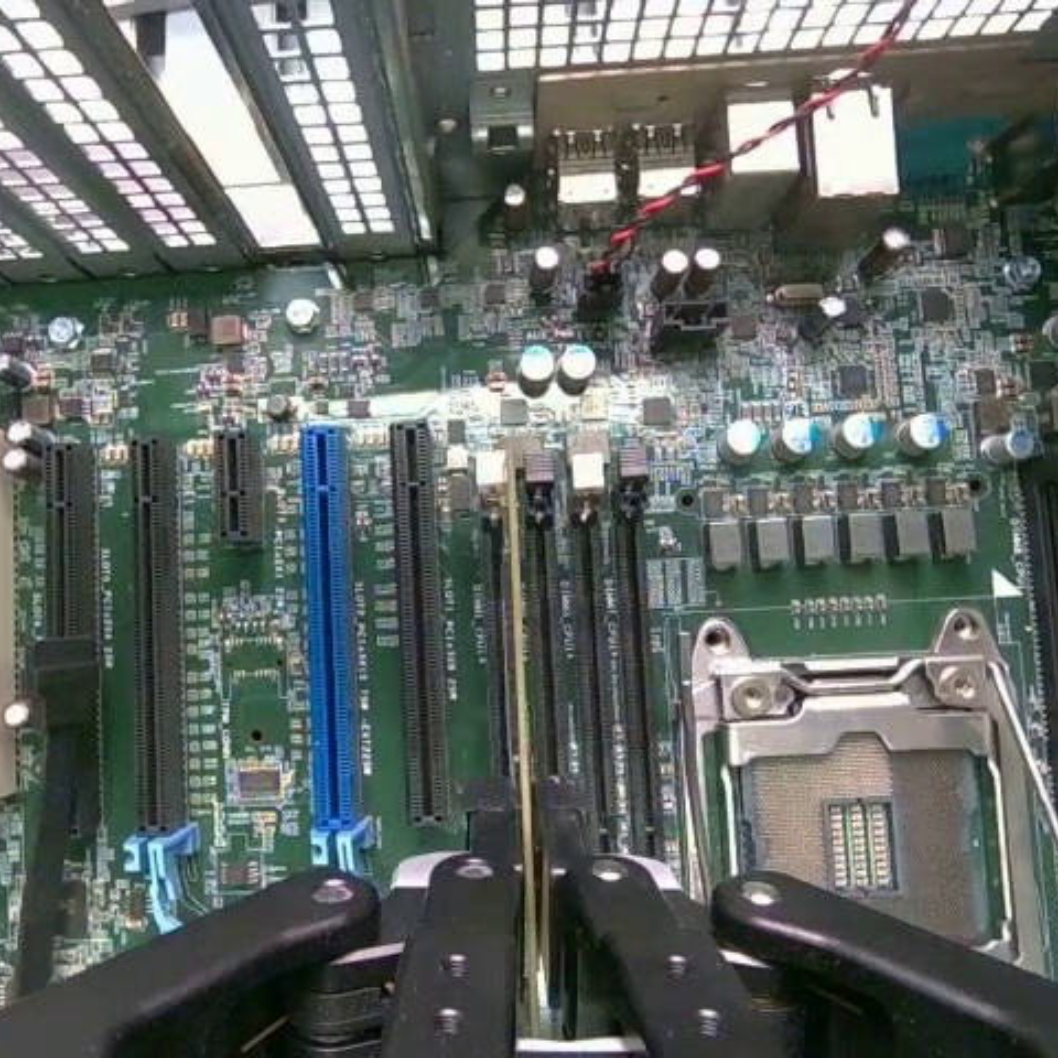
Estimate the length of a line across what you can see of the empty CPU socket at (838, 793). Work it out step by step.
Real size ≈ 7.0 cm
Edges: (720, 797), (1029, 789)
Apparent size = √((1029 − 720)² + (797 − 789)²) = 309 px
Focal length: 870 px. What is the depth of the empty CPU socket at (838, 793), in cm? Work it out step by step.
Distance = focal length × real size / apparent size = 870 × 7.0 / 309 = 19.7 cm
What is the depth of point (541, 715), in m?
0.197
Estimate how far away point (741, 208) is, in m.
0.197
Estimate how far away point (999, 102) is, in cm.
18.9
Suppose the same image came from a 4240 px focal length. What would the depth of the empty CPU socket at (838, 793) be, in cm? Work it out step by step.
Distance = focal length × real size / apparent size = 4240 × 7.0 / 309 = 96.1 cm
